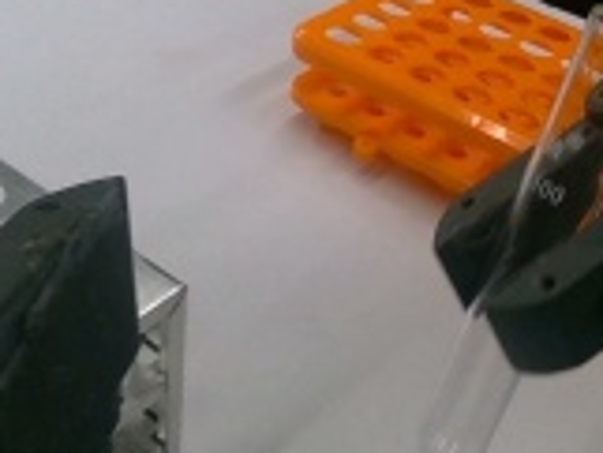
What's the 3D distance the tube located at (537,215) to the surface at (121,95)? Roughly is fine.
29cm

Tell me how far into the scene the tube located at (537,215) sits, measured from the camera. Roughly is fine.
14cm

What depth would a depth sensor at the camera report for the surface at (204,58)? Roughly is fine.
43cm

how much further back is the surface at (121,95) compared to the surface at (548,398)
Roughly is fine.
11cm

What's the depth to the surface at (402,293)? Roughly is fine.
31cm

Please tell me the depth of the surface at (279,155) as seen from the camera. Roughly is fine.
37cm

